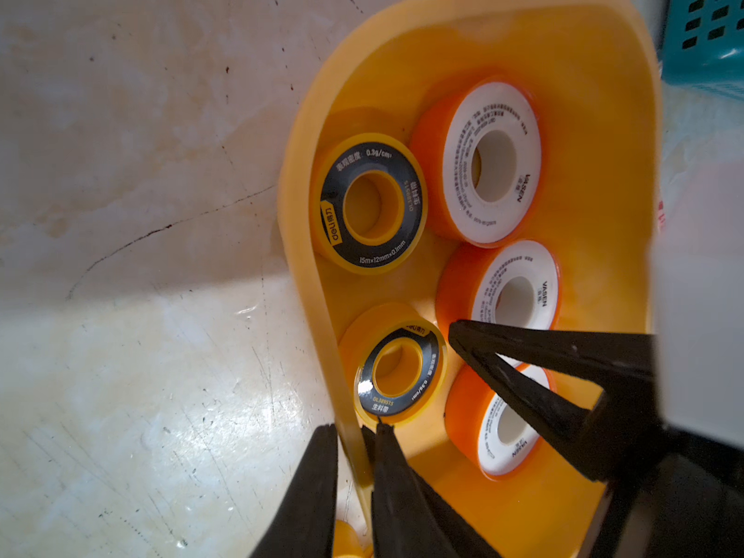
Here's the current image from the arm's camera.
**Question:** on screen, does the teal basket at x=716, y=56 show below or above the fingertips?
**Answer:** above

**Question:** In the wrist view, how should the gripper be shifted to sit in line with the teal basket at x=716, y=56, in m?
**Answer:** right: 0.238 / up: 0.113

